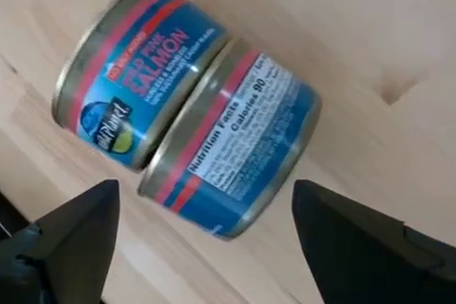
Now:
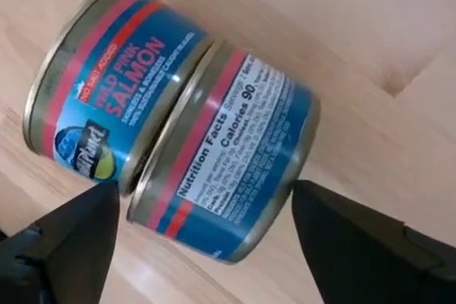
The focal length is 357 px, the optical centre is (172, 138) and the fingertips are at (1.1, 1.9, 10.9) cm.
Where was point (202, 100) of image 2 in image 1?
[217, 89]
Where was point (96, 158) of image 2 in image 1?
[116, 132]
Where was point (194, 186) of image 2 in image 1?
[203, 163]
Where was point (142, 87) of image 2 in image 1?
[165, 72]
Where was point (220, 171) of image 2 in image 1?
[228, 151]
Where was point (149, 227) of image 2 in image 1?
[157, 200]
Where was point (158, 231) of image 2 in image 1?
[165, 205]
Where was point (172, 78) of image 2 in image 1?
[191, 68]
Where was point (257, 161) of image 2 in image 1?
[261, 146]
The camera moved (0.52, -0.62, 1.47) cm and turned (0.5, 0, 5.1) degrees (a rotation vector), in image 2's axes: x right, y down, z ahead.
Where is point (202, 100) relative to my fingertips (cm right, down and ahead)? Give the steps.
In image 1: (217, 89)
Lens distortion: small
Without the rotation = (217, 89) rotated by (-0.5, 0, -5.1) degrees = (213, 88)
Parallax in y = 88 - 100 = -12 px
Pixels from centre = 88 - 138 = -50 px
Depth = (focal length * move down - pixels from centre * move ahead) / parallax = (357 * (-0.62) - (-50) * 1.47) / (-12) = (-221.34 - (-73.5)) / (-12) = -147.84 / (-12) = 12.3 cm
Right of the camera = (x - centre x) * depth / focal length = (202 - 172) * 12.3 / 357 = 1.0 cm
Down from the camera = (y - centre y) * depth / focal length = (100 - 138) * 12.3 / 357 = -1.3 cm
From the fingertips = (right, down, depth) - fingertips = (1.0, -1.3, 12.3) - (1.1, 1.9, 10.9) = (-0.1, -3.2, 1.4) cm
If I closed now, would that point be between the fingertips? no
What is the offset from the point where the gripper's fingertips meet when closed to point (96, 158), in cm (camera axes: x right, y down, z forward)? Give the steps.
In image 1: (116, 132)
Lens distortion: small
Without the rotation = (116, 132) rotated by (-0.5, 0, -5.1) degrees = (116, 140)
Parallax in x = 116 - 96 = 20 px
Pixels from centre = 116 - 172 = -56 px
Depth = (focal length * move right - pixels from centre * move ahead) / parallax = (357 * 0.52 - (-56) * 1.47) / 20 = (185.64 - (-82.32)) / 20 = 267.96 / 20 = 13.4 cm
Right of the camera = (x - centre x) * depth / focal length = (96 - 172) * 13.4 / 357 = -2.9 cm
Down from the camera = (y - centre y) * depth / focal length = (158 - 138) * 13.4 / 357 = 0.8 cm
From the fingertips = (right, down, depth) - fingertips = (-2.9, 0.8, 13.4) - (1.1, 1.9, 10.9) = (-4.0, -1.1, 2.5) cm
If I closed now, would that point be between the fingertips? no
